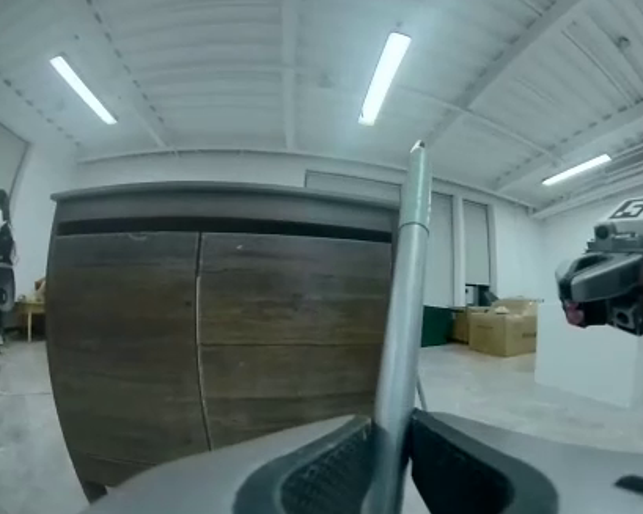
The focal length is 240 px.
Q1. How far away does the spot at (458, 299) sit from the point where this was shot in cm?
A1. 348 centimetres.

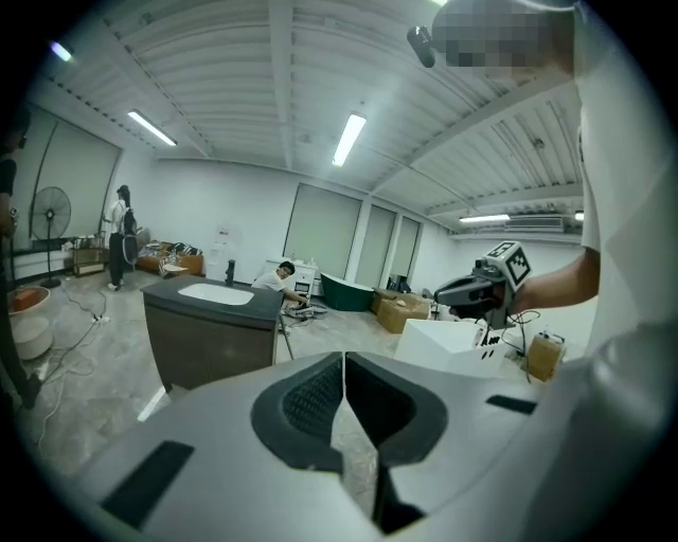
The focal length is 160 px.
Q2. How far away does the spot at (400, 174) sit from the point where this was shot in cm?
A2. 249 centimetres.

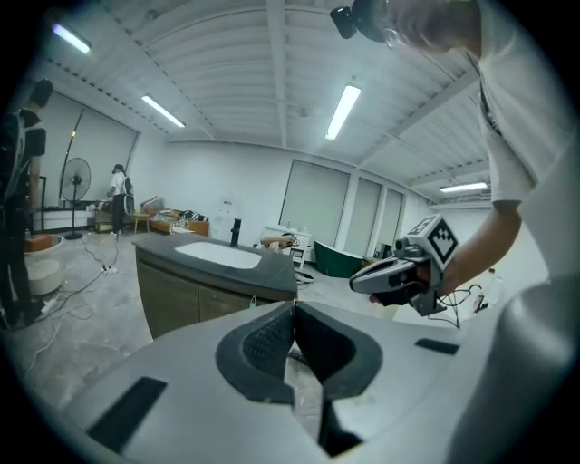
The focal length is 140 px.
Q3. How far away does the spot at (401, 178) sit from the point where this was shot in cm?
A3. 315 centimetres.

